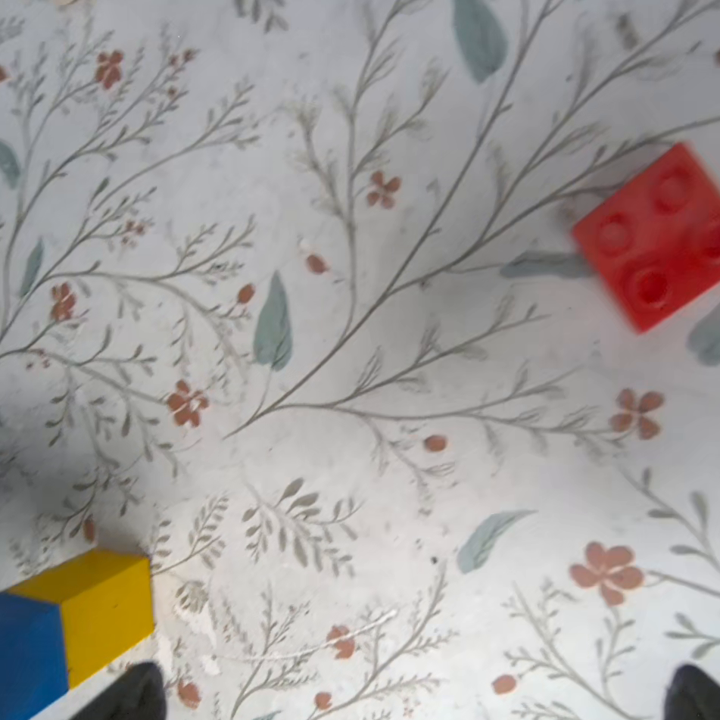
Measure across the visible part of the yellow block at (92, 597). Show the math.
Real size: about 4.1 cm
Edge pixels: (69, 561), (126, 650)
Apparent size = sqrt((126 - 69)^2 + (650 - 561)^2) = 106 px
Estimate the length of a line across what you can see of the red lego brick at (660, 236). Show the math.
Real size: about 3.1 cm
Edge pixels: (624, 185), (701, 293)
Apparent size = sqrt((701 - 624)^2 + (293 - 185)^2) = 133 px
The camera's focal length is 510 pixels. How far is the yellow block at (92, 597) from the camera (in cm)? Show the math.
Distance = focal length * real size / apparent size = 510 * 4.1 / 106 = 19.7 cm
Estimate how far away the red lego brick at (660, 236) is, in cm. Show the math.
Distance = focal length * real size / apparent size = 510 * 3.1 / 133 = 11.9 cm
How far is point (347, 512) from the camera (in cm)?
18.4
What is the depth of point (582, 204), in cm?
14.9
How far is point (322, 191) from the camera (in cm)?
17.5
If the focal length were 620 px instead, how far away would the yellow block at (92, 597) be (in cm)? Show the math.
Distance = focal length * real size / apparent size = 620 * 4.1 / 106 = 24.0 cm
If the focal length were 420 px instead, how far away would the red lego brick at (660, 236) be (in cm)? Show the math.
Distance = focal length * real size / apparent size = 420 * 3.1 / 133 = 9.8 cm
